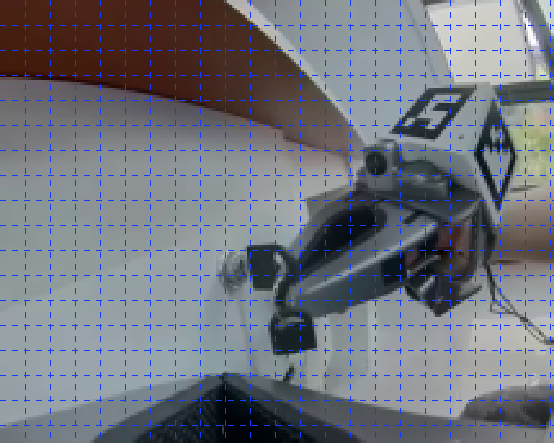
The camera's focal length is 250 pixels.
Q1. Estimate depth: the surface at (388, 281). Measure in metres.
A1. Its depth is about 0.147 m.

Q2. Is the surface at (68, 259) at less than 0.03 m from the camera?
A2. No.

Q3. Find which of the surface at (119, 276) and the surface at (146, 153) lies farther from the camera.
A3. The surface at (146, 153).

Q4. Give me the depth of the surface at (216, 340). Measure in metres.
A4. About 0.138 m from the camera.

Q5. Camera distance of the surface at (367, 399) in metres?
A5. About 0.672 m from the camera.

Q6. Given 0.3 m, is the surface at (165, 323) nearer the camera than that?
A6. Yes.

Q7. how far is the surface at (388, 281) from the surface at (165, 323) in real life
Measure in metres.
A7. ~0.129 m

